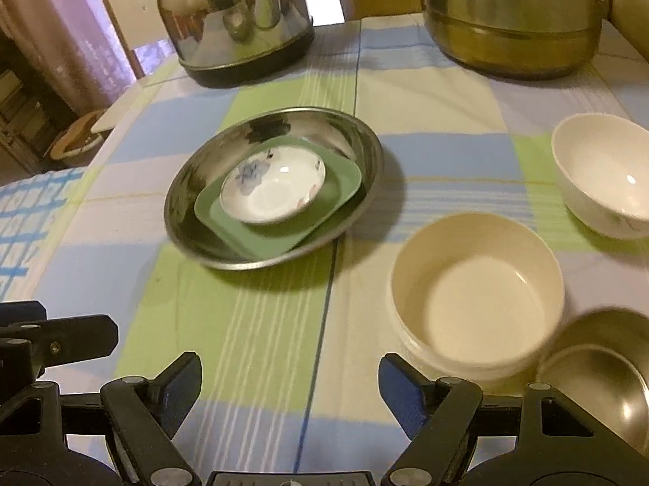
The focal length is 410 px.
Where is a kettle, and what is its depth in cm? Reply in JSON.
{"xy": [232, 2], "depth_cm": 46.2}
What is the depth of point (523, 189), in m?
0.32
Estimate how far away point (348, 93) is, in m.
0.47
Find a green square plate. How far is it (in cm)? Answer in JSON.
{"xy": [253, 241], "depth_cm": 36.5}
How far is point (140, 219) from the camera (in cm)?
43.4
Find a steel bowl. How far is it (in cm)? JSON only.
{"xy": [335, 131], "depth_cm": 38.8}
